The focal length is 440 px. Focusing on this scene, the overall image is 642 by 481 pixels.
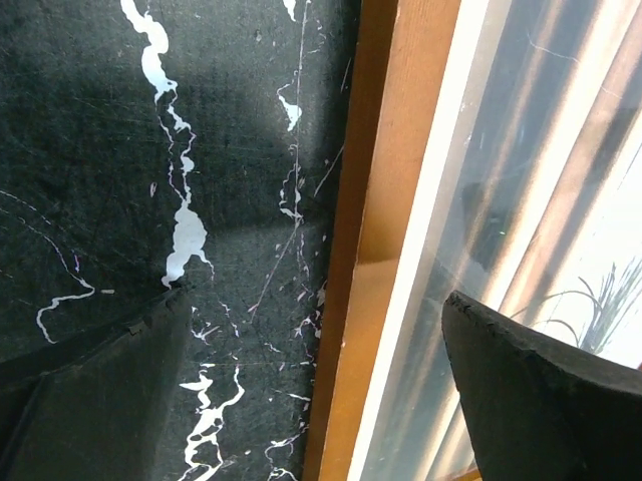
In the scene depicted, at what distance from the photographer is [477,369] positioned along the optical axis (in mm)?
115

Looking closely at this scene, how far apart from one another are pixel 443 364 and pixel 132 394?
0.183 meters

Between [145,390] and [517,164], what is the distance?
0.524ft

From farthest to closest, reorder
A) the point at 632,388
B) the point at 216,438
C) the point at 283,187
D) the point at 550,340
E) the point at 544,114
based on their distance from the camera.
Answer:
the point at 216,438 → the point at 544,114 → the point at 283,187 → the point at 550,340 → the point at 632,388

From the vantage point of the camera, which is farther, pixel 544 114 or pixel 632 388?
pixel 544 114

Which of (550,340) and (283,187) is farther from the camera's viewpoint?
(283,187)

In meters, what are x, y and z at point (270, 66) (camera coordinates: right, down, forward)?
(-0.014, -0.049, 0.122)

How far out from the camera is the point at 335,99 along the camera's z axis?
0.138 m

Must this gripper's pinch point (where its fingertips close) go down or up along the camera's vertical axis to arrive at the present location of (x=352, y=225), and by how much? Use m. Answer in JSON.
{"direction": "up", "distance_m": 0.024}

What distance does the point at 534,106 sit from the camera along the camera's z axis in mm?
165

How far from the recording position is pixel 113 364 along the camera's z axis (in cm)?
9.3

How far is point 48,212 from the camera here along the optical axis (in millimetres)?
113

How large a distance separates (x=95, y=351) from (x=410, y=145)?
0.106 m

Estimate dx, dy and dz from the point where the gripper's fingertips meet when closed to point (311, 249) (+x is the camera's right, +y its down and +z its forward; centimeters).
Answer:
(-0.2, -1.6, 1.9)

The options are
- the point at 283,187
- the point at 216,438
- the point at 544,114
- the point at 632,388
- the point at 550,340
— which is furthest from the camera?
the point at 216,438

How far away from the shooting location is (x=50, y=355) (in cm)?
8.6

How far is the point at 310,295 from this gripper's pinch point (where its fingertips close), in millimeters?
33

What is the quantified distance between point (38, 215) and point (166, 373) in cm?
5.5

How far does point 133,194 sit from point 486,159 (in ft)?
0.417

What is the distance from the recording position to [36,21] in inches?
3.61

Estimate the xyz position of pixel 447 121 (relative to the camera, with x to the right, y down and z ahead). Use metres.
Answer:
(0.043, -0.041, 0.148)

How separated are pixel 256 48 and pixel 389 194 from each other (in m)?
0.063

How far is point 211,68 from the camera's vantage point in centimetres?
11.4

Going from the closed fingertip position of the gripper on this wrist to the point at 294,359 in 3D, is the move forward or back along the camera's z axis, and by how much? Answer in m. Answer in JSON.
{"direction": "forward", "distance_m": 0.051}

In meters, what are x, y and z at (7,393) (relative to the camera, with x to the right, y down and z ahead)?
(-0.045, 0.022, 0.062)

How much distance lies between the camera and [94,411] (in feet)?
0.282
